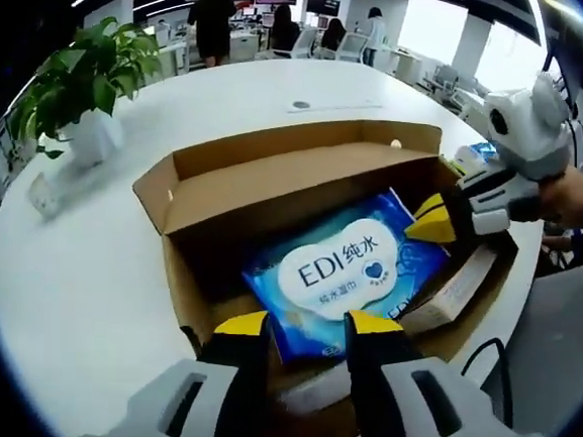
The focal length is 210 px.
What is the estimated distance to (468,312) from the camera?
0.406 ft

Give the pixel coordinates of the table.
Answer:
(70, 292)

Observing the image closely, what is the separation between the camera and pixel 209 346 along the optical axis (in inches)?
2.88

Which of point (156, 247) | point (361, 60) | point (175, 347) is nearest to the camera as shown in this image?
point (175, 347)

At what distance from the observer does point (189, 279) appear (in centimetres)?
13.2

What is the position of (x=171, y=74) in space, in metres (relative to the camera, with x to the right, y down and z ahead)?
(-1.625, -1.868, 1.983)

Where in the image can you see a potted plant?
(85,90)

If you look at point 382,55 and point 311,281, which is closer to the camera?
point 311,281

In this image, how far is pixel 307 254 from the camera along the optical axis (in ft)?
0.537

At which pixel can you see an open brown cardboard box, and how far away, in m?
[231, 196], 0.162 m

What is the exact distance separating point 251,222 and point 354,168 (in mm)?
105

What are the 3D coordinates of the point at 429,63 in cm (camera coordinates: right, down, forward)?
(297.2, -350.1, 302.0)

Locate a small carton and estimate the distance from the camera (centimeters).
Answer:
(454, 292), 13.0 centimeters

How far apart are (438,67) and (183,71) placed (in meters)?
4.807

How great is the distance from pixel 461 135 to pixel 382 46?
3.617 m

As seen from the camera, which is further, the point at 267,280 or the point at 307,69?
the point at 307,69

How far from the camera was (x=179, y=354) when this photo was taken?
148 millimetres

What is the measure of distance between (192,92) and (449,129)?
0.794m

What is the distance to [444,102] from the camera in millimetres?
2916

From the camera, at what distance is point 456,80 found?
2454 millimetres

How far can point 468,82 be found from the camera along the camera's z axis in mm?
2243
